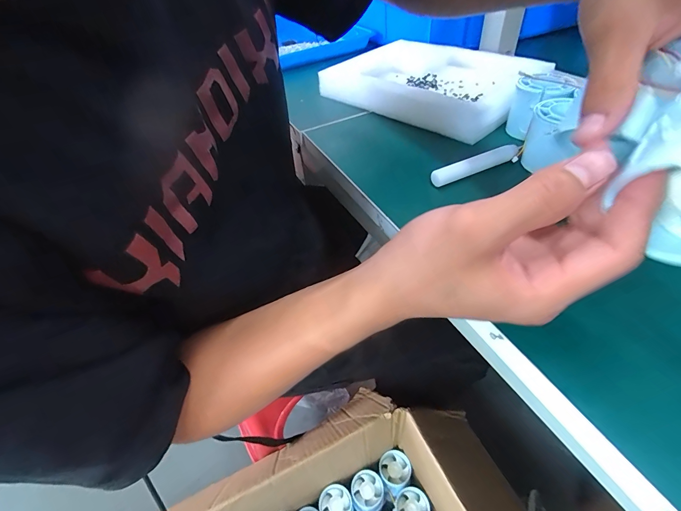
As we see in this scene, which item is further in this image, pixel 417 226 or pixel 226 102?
pixel 226 102

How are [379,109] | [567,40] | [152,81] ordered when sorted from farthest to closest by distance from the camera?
[567,40] > [379,109] > [152,81]

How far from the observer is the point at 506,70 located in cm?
43.8

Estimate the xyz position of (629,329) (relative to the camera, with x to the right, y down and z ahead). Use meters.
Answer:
(0.171, 0.044, 0.198)

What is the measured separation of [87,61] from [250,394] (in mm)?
197

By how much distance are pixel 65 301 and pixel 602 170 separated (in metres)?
0.240

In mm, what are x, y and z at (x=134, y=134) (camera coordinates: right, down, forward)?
(-100, -59, 163)

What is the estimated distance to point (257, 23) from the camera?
9.49 inches

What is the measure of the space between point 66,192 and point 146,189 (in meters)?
0.037

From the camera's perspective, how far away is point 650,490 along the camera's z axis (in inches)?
5.92

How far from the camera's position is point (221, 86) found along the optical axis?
0.234 metres

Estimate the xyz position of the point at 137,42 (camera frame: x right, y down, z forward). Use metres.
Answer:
(-0.095, -0.100, 0.157)

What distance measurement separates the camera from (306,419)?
876 millimetres

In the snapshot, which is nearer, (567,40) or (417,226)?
(417,226)

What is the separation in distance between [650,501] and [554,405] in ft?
0.162

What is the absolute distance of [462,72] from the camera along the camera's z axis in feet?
1.512

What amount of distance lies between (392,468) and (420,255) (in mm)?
535

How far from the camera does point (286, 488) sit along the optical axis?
1.838 feet

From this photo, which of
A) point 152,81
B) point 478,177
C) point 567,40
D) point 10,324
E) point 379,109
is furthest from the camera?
point 567,40

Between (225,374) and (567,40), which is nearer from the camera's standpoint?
(225,374)

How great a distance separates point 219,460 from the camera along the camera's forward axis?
66.9 cm

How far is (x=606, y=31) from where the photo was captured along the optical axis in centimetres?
15.9

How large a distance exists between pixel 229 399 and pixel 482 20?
0.623 meters
